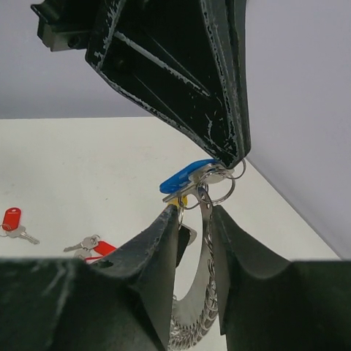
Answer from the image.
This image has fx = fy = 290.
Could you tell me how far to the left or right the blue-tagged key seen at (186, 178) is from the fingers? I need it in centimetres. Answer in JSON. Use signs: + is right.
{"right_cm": -0.5}

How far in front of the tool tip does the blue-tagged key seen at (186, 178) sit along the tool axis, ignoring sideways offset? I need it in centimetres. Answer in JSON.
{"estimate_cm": 1.7}

